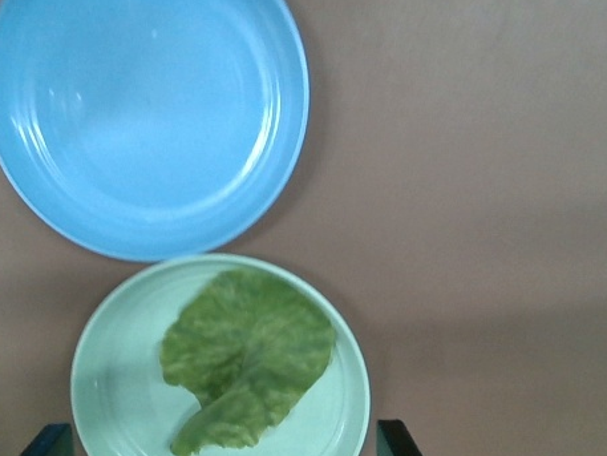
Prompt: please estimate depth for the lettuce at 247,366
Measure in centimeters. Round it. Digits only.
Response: 34

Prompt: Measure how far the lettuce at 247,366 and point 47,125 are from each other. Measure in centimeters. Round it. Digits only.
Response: 20

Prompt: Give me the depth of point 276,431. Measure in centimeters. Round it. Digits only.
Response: 36

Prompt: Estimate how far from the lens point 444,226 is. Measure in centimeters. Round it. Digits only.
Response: 34

